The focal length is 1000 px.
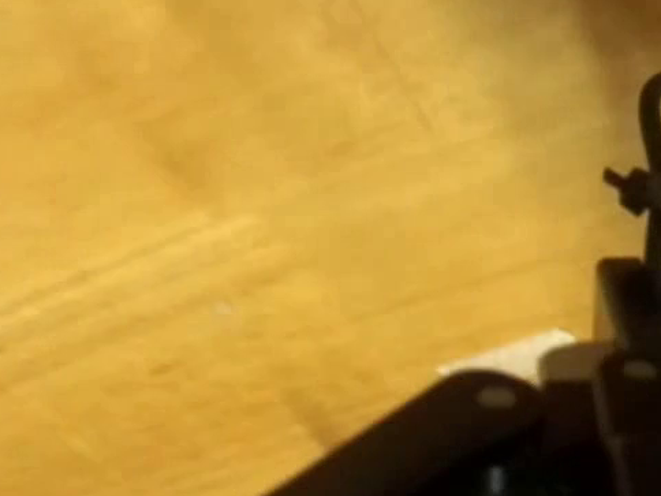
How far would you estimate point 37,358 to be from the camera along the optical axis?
31.6 cm

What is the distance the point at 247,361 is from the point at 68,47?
10.3 cm

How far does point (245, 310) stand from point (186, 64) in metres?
0.08

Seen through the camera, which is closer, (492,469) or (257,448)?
(492,469)

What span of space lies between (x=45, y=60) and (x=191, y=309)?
7.9 cm

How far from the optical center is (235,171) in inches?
10.01

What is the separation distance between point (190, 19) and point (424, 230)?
7.5cm

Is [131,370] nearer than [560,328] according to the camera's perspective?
No

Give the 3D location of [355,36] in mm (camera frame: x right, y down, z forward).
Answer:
(6, -47, 223)

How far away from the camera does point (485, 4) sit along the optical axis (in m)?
0.21

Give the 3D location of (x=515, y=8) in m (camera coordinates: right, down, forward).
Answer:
(0.039, -0.051, 0.210)

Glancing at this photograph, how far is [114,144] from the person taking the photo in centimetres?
25.7

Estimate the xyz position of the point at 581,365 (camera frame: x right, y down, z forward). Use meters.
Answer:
(0.035, 0.017, 0.137)

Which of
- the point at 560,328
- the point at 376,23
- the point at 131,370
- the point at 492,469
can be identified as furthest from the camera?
the point at 131,370

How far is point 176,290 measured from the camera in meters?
0.28

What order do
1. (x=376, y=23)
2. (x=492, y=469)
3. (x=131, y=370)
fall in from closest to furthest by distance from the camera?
(x=492, y=469) → (x=376, y=23) → (x=131, y=370)

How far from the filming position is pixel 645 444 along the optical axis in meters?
0.10

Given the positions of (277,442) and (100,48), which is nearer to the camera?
(100,48)

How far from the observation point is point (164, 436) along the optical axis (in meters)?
0.33

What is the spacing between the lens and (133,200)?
0.877ft

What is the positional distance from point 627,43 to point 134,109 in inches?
4.61

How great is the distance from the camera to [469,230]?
250mm

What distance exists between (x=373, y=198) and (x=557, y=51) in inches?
2.41
